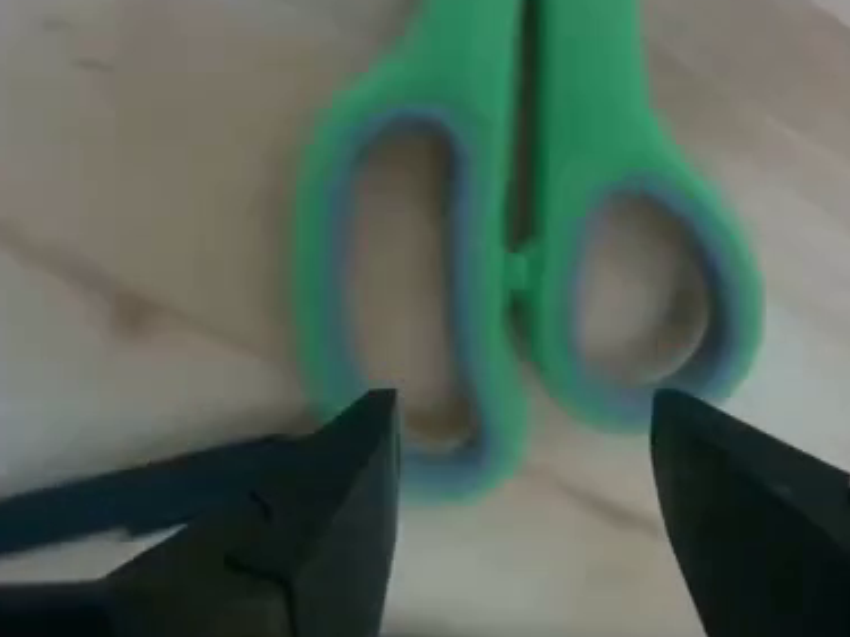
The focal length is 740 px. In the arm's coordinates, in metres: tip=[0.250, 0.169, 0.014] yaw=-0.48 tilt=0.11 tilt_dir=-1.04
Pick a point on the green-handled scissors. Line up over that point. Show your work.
Green-handled scissors: at (512, 231)
Where the gripper would land: (531, 385)
Offset right in the picture ≈ -0.004 m
Offset up in the picture ≈ 0.025 m
Picture right, in the arm's axes = (cos(yaw), sin(yaw)) = (cos(-0.48), sin(-0.48)) = (0.887, -0.462)
Picture up, in the arm's axes = (-sin(yaw), cos(yaw)) = (0.462, 0.887)
Move = offset right × picture right + offset up × picture up = -0.004 × (0.887, -0.462) + 0.025 × (0.462, 0.887) = (0.008, 0.024) m
New position = tip + move = (0.250, 0.169) + (0.008, 0.024) = (0.258, 0.193) m
Length of the move = √(0.008² + 0.024²) = 0.025 m
Already lined up (within 0.02 m)? 0.025 ≥ 0.02, so no
